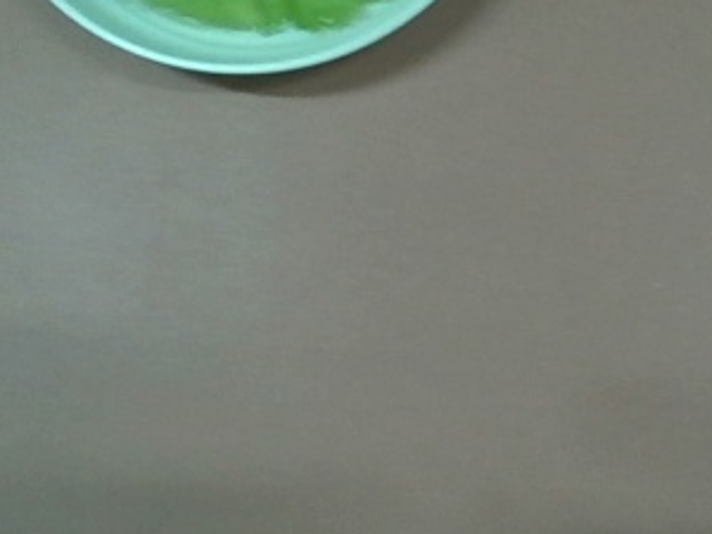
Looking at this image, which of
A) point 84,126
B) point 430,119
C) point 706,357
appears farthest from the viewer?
point 84,126

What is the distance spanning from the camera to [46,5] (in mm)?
368

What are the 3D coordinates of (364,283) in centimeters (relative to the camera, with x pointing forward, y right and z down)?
(34.2, 0.4, 0.6)

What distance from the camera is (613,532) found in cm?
32.2

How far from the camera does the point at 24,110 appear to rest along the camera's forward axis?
368 millimetres

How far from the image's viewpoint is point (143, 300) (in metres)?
0.357

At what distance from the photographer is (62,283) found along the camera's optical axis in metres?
0.363

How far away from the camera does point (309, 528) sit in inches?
13.50

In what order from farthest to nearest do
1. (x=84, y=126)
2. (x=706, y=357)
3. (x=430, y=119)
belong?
(x=84, y=126) > (x=430, y=119) > (x=706, y=357)

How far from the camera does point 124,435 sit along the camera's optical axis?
1.170ft

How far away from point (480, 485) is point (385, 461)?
0.036 metres

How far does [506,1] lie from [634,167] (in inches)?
3.04

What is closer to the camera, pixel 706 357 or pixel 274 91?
pixel 706 357

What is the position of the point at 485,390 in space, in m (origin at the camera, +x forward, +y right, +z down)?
(0.332, 0.047, 0.045)

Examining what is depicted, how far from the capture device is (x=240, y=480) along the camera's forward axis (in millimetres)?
348

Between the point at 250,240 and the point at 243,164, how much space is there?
28 mm

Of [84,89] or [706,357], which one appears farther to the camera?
[84,89]

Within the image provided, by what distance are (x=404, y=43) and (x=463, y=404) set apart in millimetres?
135

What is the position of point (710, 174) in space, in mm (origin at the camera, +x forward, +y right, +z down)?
(320, 128, -34)

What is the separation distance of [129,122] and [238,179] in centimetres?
4.7

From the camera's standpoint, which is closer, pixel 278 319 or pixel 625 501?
pixel 625 501

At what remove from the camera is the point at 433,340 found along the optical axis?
337 mm

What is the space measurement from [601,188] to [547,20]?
0.065m
